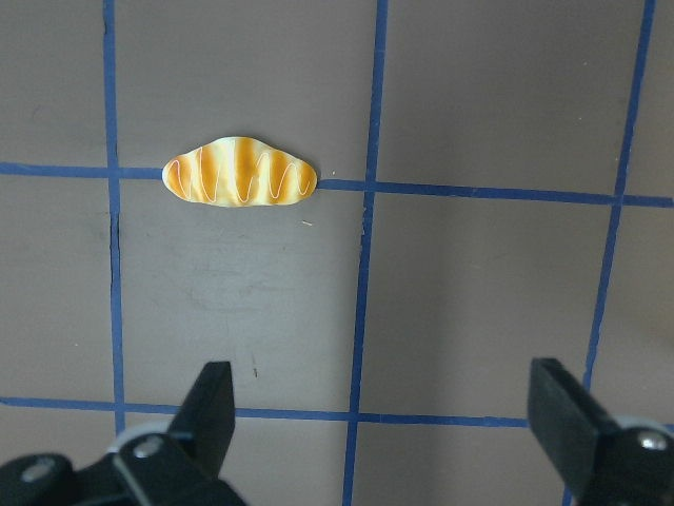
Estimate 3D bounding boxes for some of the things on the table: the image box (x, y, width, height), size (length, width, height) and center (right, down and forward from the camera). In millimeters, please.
- yellow bread roll toy: [162, 137, 155, 70], [130, 57, 36], [-85, -73, 441] mm

